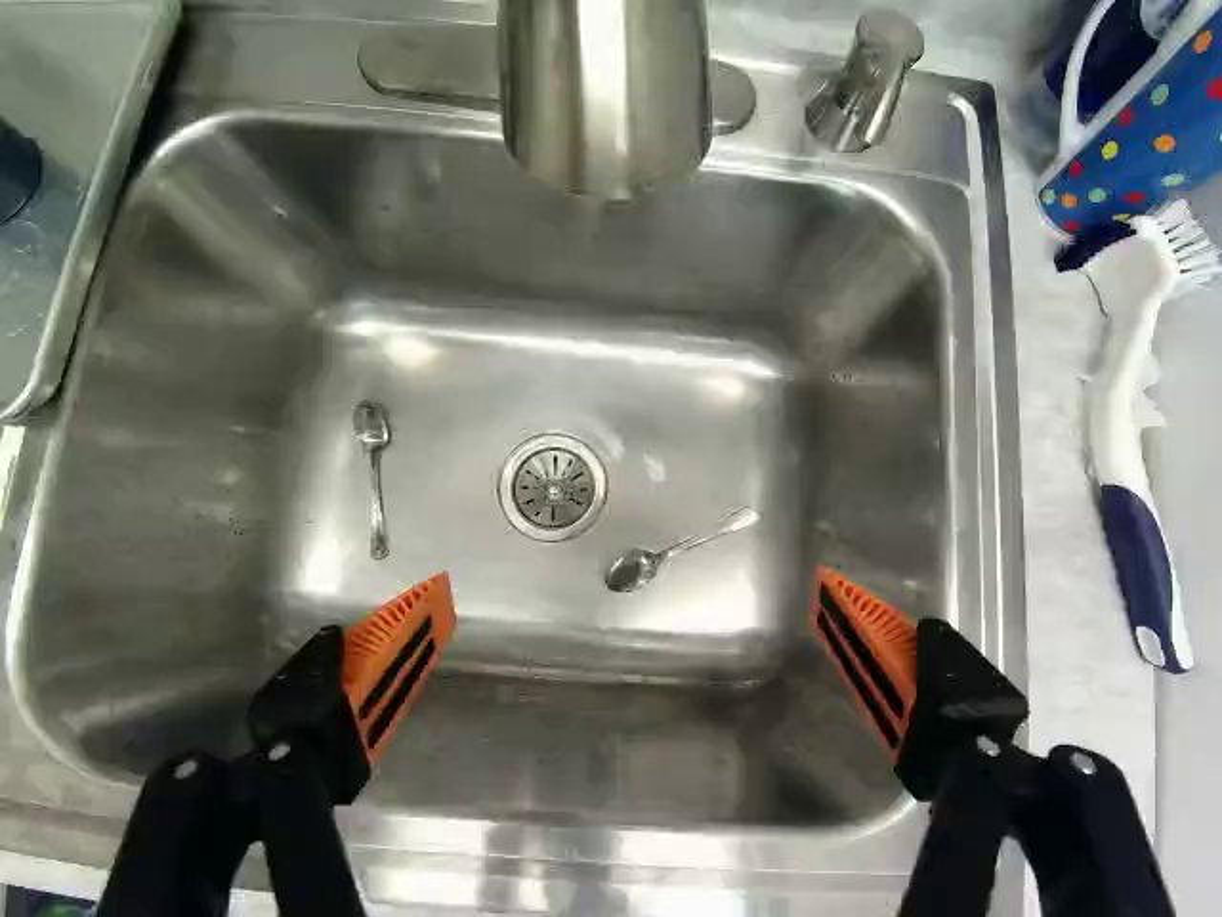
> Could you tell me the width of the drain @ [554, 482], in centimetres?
11.1 cm
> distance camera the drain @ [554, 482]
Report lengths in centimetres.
Roughly 48.9 cm from the viewpoint.
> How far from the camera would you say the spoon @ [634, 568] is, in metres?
Roughly 0.477 m from the viewpoint.
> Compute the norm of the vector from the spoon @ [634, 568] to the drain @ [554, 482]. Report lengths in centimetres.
Best guess: 12.4 cm.
